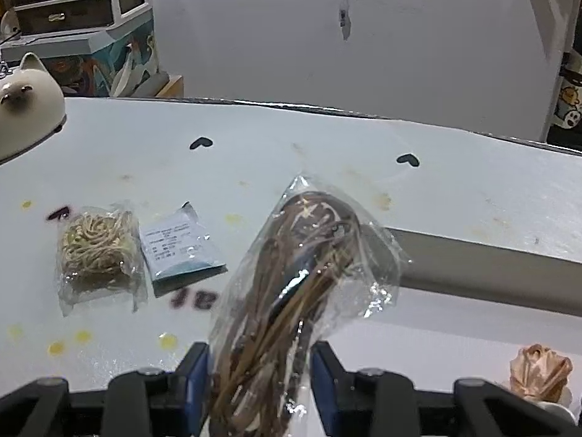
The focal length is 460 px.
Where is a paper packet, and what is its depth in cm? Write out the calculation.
Pixel: (180, 252)
Opposite edges: (147, 264), (208, 232)
Apparent size = sqrt((208 - 147)^2 + (264 - 232)^2) = 69 px
Physical size: about 6.7 cm
Distance = focal length * physical size / apparent size = 460 * 6.7 / 69 = 44.7 cm
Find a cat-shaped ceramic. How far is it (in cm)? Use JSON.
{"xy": [10, 116], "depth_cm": 56.0}
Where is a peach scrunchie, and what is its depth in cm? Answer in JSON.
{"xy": [540, 370], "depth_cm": 26.9}
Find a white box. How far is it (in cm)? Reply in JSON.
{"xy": [521, 265], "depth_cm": 34.1}
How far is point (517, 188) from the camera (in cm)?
47.3
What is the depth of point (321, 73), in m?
1.192
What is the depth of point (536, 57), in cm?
96.3
